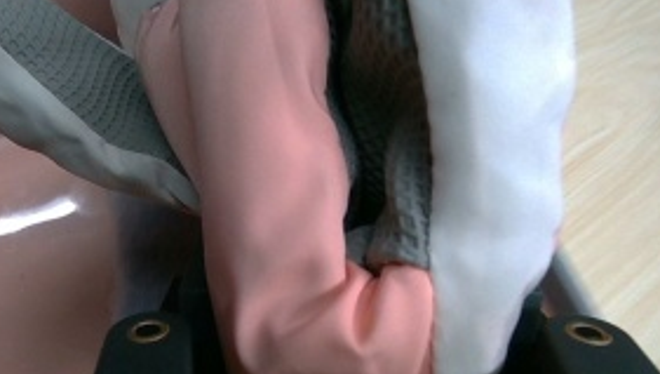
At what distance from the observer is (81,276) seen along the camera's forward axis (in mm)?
174

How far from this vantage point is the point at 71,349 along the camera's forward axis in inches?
6.48

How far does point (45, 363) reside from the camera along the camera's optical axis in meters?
0.160

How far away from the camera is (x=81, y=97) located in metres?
0.082

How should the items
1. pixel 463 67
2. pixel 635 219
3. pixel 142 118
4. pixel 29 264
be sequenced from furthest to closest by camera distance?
1. pixel 635 219
2. pixel 29 264
3. pixel 142 118
4. pixel 463 67

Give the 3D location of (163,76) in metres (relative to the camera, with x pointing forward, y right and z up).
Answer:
(0.079, -0.026, 0.017)

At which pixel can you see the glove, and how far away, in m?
(287, 226), 0.067 m

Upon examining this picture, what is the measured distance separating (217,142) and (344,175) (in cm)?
1.8

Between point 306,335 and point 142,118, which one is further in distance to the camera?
point 142,118

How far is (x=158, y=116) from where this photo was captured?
0.275 ft

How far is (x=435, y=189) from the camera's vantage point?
0.226ft

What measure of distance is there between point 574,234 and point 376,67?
265mm

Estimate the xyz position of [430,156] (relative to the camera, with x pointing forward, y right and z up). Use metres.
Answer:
(0.070, 0.013, 0.004)

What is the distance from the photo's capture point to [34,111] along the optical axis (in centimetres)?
7.9

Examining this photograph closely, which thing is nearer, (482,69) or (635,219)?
(482,69)

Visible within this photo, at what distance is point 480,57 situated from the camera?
0.209ft

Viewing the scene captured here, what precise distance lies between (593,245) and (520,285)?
0.854 feet

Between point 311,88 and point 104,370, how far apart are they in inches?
1.77
